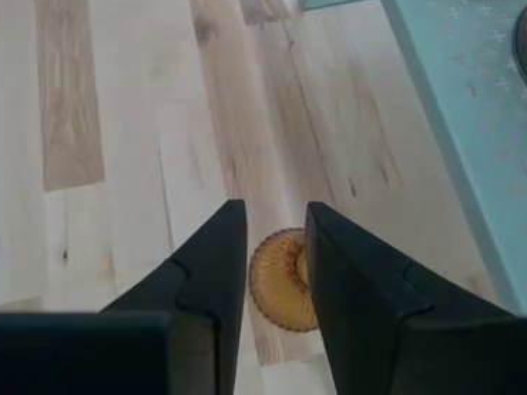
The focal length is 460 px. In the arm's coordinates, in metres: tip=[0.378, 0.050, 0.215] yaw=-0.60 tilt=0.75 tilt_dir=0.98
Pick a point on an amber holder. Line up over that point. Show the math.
Amber holder: pixel (279, 281)
Going straight down, the gripper lands at: (249, 294)
Gap right in the picture ≈ 0.022 m
Gap up in the picture ≈ 0.009 m
Picture right, in the arm's axes = (cos(yaw), sin(yaw)) = (cos(-0.60), sin(-0.60)) = (0.825, -0.565)
Picture up, in the arm's axes = (-sin(yaw), cos(yaw)) = (0.565, 0.825)
Move = gap right × picture right + gap up × picture up = 0.022 × (0.825, -0.565) + 0.009 × (0.565, 0.825) = (0.023, -0.005) m
Target = tip + move = (0.378, 0.050) + (0.023, -0.005) = (0.401, 0.045) m
Length of the move = √(0.023² + (-0.005)²) = 0.024 m
Lined up before moving (within 0.02 m)? 0.024 ≥ 0.02, so no
